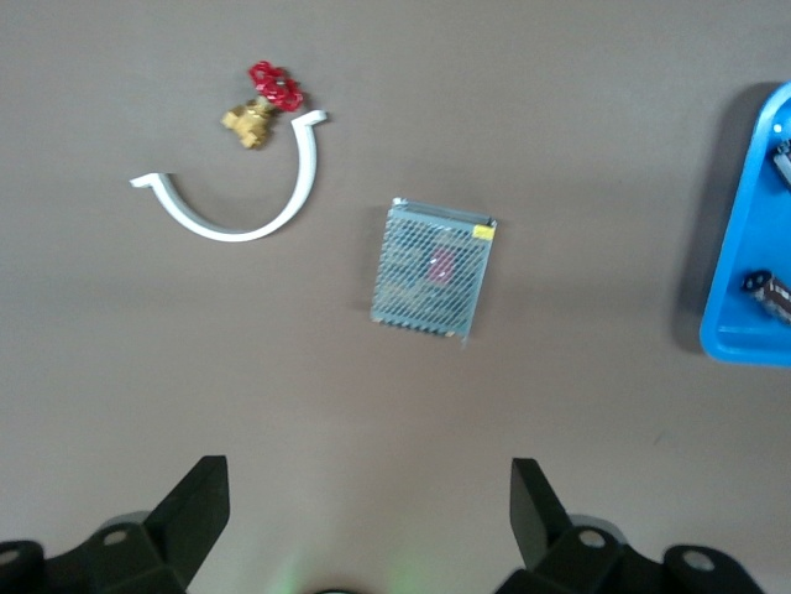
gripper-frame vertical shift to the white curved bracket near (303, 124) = up by 7.9 in
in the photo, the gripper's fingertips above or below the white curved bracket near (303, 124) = below
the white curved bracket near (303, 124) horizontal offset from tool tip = left by 3.1 in
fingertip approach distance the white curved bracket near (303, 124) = 11.4 in
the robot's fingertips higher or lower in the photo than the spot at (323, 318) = lower
